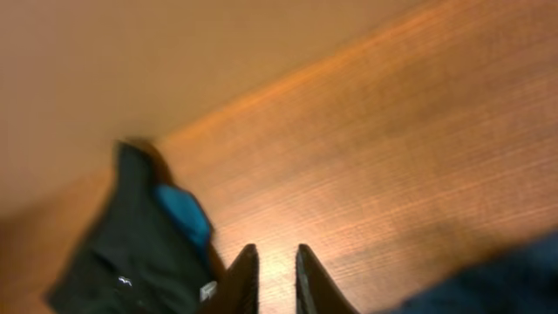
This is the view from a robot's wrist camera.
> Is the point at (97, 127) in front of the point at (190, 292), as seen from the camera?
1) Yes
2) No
2
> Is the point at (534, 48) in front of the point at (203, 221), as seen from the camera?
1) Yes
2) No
1
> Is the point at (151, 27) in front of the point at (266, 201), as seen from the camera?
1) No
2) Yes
2
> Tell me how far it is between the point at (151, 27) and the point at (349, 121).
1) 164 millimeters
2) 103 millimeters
1
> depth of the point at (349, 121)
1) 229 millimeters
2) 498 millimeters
1
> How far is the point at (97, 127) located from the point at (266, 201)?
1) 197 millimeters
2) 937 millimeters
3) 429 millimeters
1
